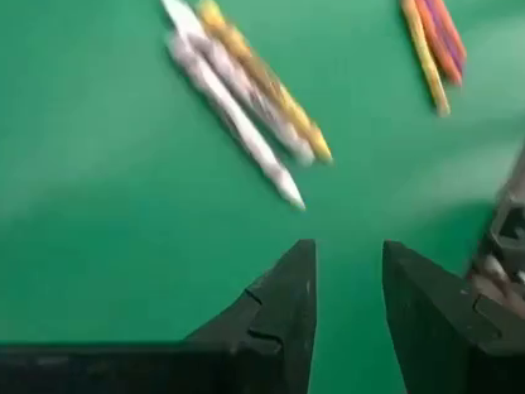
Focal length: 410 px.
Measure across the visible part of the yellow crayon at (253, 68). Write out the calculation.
Actual size ≈ 9.7 cm
Edge pixels: (199, 3), (331, 160)
Apparent size = √((331 − 199)² + (160 − 3)²) = 205 px
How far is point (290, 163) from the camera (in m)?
0.203
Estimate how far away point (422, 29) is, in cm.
25.9
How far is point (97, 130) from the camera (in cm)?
14.5
